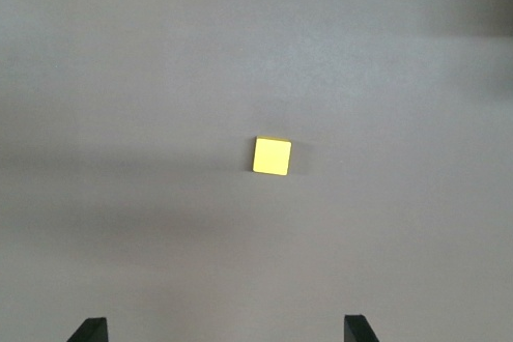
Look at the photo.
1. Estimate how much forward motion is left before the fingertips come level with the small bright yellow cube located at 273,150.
43.1 centimetres
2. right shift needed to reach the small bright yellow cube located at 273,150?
Yes
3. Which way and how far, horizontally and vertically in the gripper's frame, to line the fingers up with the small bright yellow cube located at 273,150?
Right: 4.3 centimetres, up: 5.0 centimetres
